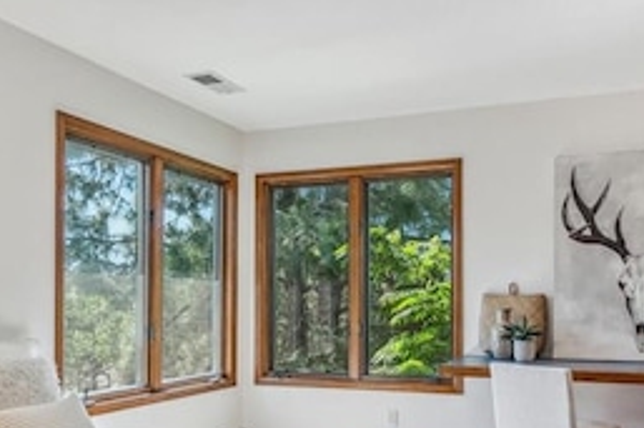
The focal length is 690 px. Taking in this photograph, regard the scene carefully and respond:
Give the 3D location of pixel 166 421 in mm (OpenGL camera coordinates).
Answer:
(-959, -1325, -4332)

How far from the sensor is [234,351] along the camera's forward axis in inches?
201

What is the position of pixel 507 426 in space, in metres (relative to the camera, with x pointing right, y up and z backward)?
(1.00, -1.14, -3.50)

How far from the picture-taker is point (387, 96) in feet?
14.7

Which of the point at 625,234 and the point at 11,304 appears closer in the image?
the point at 11,304

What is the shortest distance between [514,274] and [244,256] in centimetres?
200

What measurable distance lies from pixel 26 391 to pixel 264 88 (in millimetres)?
2249

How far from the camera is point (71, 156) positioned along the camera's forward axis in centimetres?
395

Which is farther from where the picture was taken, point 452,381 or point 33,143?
point 452,381

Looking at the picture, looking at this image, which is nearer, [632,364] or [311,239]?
[632,364]

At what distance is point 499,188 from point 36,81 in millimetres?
2730

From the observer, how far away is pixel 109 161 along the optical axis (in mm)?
4222

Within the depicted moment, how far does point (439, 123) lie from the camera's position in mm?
4758

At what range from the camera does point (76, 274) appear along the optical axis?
153 inches

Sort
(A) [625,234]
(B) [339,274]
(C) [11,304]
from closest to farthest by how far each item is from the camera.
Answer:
1. (C) [11,304]
2. (A) [625,234]
3. (B) [339,274]

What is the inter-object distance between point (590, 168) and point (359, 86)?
1516 millimetres

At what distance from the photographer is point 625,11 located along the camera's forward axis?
3160mm

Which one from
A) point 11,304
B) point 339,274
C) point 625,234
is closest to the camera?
point 11,304

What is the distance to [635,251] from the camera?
404cm

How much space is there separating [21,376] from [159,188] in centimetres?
171

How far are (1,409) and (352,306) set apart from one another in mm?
2560

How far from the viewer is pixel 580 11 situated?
3.18 meters

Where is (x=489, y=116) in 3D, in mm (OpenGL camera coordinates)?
(1134, 626, -4618)
